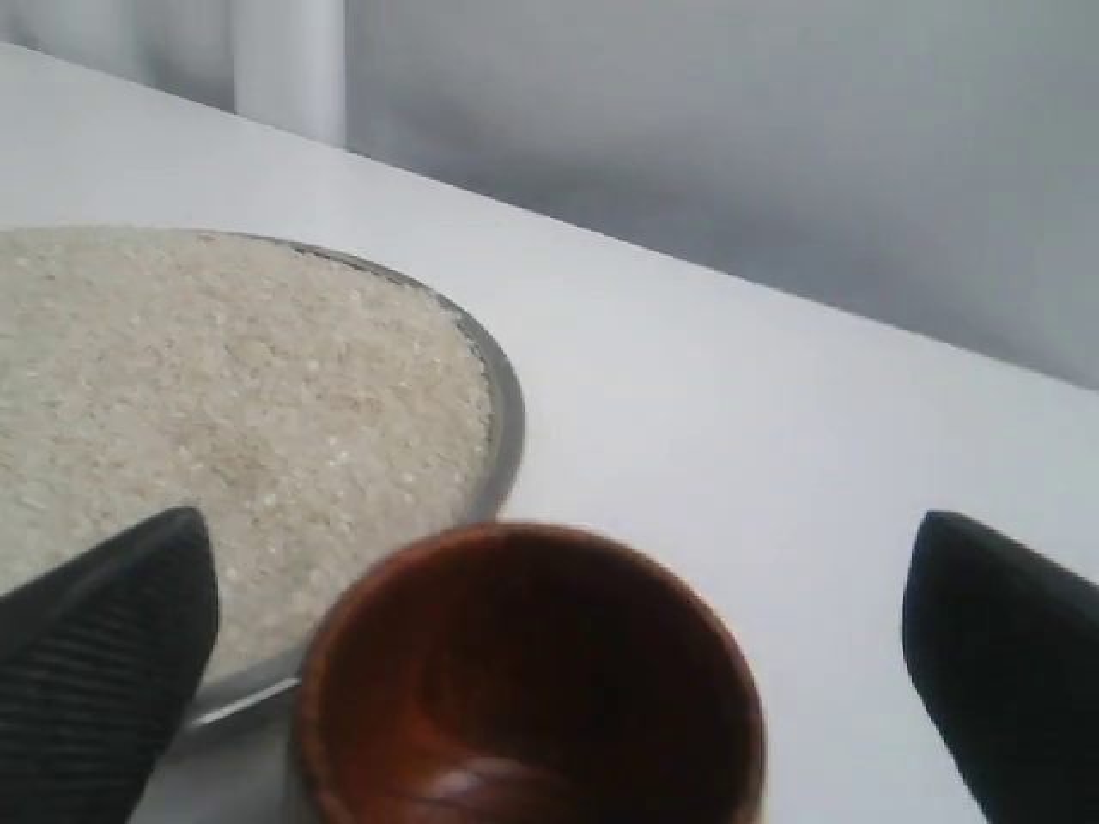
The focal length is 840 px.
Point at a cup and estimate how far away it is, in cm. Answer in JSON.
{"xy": [512, 673], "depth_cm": 15.6}
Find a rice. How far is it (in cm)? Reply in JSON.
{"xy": [272, 387], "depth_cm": 27.7}
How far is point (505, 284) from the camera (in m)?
0.41
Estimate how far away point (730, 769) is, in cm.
12.2
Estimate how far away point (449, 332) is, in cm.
29.0
